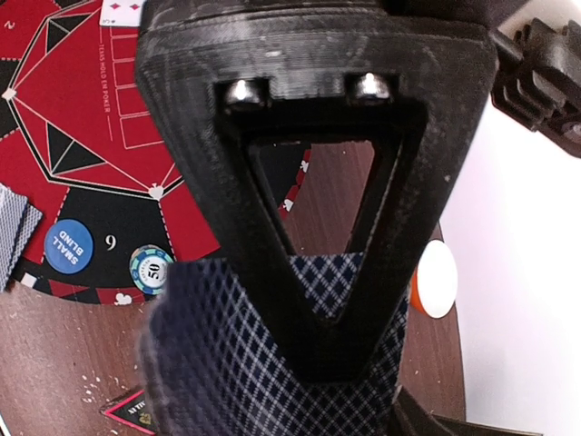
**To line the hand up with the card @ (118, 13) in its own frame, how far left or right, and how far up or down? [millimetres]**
Move 217 millimetres left and 205 millimetres up.

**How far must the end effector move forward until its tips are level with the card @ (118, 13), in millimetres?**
Looks like 290 millimetres.

